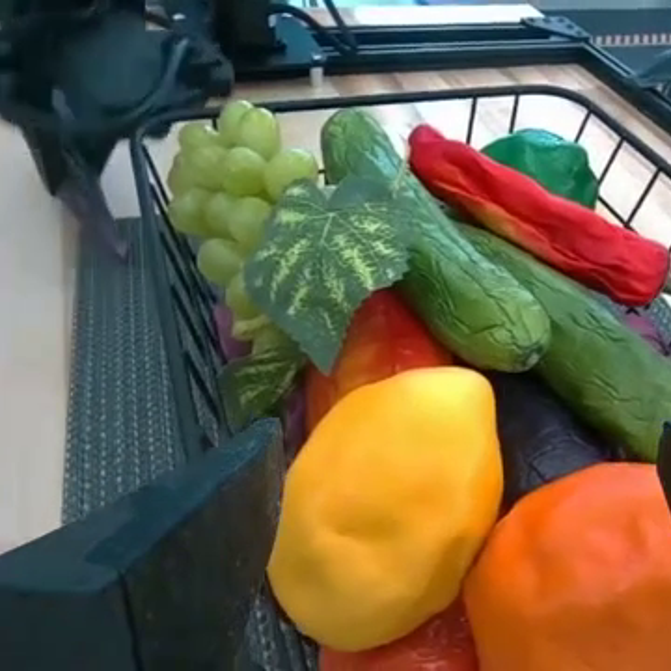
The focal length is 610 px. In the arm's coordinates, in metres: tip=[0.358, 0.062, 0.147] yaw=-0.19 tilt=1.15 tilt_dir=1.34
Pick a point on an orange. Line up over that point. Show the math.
Orange: pixel (588, 567)
Where the gripper would land: (454, 552)
Error right in the picture ~ 0.026 m
Error up in the picture ~ -0.009 m
Picture right, in the arm's axes = (cos(yaw), sin(yaw)) = (cos(-0.19), sin(-0.19)) = (0.982, -0.189)
Picture up, in the arm's axes = (-sin(yaw), cos(yaw)) = (0.189, 0.982)
Move = error right * picture right + error up * picture up = 0.026 * (0.982, -0.189) + (-0.009) * (0.189, 0.982) = (0.024, -0.014) m
Target = tip + move = (0.358, 0.062) + (0.024, -0.014) = (0.382, 0.048) m
Distance to move = sqrt(0.024**2 + (-0.014)**2) = 0.028 m
Lined up already (within 0.02 m)? 0.028 >= 0.02, so no
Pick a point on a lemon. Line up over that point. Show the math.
Lemon: pixel (394, 492)
Where the gripper would land: (454, 552)
Error right in the picture ~ -0.015 m
Error up in the picture ~ 0.009 m
Picture right, in the arm's axes = (cos(yaw), sin(yaw)) = (cos(-0.19), sin(-0.19)) = (0.982, -0.189)
Picture up, in the arm's axes = (-sin(yaw), cos(yaw)) = (0.189, 0.982)
Move = error right * picture right + error up * picture up = -0.015 * (0.982, -0.189) + 0.009 * (0.189, 0.982) = (-0.013, 0.012) m
Target = tip + move = (0.358, 0.062) + (-0.013, 0.012) = (0.345, 0.074) m
Distance to move = sqrt((-0.013)**2 + 0.012**2) = 0.018 m
Lined up already (within 0.02 m)? 0.018 < 0.02, so yes
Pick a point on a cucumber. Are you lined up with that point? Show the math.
Cucumber: pixel (448, 280)
Where the gripper would land: (454, 552)
Error right in the picture ~ 0.000 m
Error up in the picture ~ 0.093 m
Picture right, in the arm's axes = (cos(yaw), sin(yaw)) = (cos(-0.19), sin(-0.19)) = (0.982, -0.189)
Picture up, in the arm's axes = (-sin(yaw), cos(yaw)) = (0.189, 0.982)
Move = error right * picture right + error up * picture up = 0.000 * (0.982, -0.189) + 0.093 * (0.189, 0.982) = (0.018, 0.091) m
Target = tip + move = (0.358, 0.062) + (0.018, 0.091) = (0.376, 0.153) m
Distance to move = sqrt(0.018**2 + 0.091**2) = 0.093 m
Lined up (within 0.02 m)? 0.093 >= 0.02, so no
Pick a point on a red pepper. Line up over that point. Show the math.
Red pepper: pixel (541, 215)
Where the gripper would land: (454, 552)
Error right in the picture ~ 0.042 m
Error up in the picture ~ 0.150 m
Picture right, in the arm's axes = (cos(yaw), sin(yaw)) = (cos(-0.19), sin(-0.19)) = (0.982, -0.189)
Picture up, in the arm's axes = (-sin(yaw), cos(yaw)) = (0.189, 0.982)
Move = error right * picture right + error up * picture up = 0.042 * (0.982, -0.189) + 0.150 * (0.189, 0.982) = (0.070, 0.139) m
Target = tip + move = (0.358, 0.062) + (0.070, 0.139) = (0.428, 0.201) m
Distance to move = sqrt(0.070**2 + 0.139**2) = 0.156 m
Lined up already (within 0.02 m)? 0.156 >= 0.02, so no
